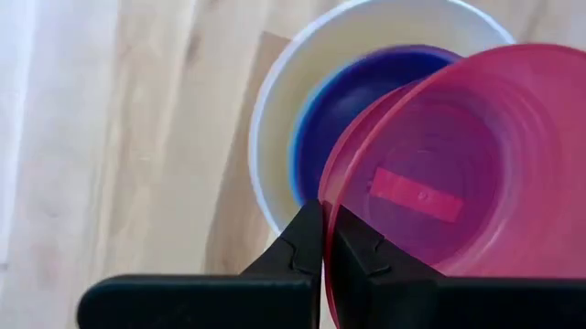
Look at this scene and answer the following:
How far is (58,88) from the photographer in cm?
19.4

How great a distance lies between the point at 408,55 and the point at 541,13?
0.14 m

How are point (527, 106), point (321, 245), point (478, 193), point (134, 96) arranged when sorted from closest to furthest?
1. point (321, 245)
2. point (527, 106)
3. point (478, 193)
4. point (134, 96)

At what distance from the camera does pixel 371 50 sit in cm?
15.9

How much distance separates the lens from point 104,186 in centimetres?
21.0

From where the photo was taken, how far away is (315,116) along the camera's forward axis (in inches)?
6.33

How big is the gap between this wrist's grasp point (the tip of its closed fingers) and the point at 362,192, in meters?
0.03

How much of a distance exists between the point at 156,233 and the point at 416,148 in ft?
0.63

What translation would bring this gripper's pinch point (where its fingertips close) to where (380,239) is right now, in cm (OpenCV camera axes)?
(1.1, -0.1, -3.6)

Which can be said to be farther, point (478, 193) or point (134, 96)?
point (134, 96)

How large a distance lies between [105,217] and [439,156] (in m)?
0.22

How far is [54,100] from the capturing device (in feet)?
0.64

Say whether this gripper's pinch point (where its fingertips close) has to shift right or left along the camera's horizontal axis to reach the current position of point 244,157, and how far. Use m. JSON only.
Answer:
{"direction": "left", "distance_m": 0.047}

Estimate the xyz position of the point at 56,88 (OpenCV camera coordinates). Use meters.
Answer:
(-0.158, -0.053, 0.194)

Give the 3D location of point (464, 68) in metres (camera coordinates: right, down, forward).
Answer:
(0.062, -0.037, 0.108)

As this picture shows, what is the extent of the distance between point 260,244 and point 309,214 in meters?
0.15

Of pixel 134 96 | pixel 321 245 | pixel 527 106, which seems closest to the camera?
pixel 321 245

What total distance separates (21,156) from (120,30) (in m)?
0.11

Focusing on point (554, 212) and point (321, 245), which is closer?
point (321, 245)

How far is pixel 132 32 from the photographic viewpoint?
0.628 feet

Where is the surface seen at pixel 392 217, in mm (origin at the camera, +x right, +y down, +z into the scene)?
(44, 23, 135)

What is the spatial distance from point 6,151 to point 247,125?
163mm

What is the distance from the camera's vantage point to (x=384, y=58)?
0.521 feet

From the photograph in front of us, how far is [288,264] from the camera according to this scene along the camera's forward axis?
0.06 m

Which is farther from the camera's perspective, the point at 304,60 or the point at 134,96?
the point at 134,96

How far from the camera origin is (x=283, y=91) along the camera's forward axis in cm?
15.4

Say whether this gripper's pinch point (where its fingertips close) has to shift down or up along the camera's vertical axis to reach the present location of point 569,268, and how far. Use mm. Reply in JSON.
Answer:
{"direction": "down", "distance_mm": 22}
